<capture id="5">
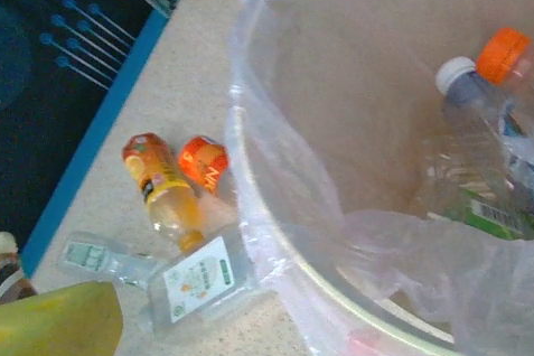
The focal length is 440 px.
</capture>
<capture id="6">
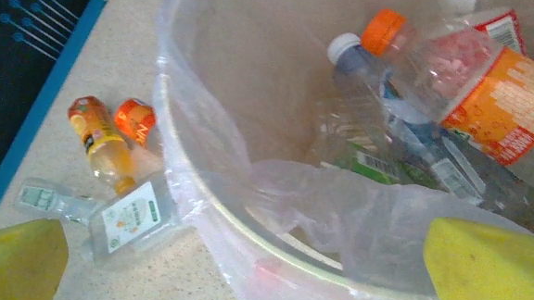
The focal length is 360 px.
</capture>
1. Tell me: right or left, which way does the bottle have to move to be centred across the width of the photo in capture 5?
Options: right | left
right
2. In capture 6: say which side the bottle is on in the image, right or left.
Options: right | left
left
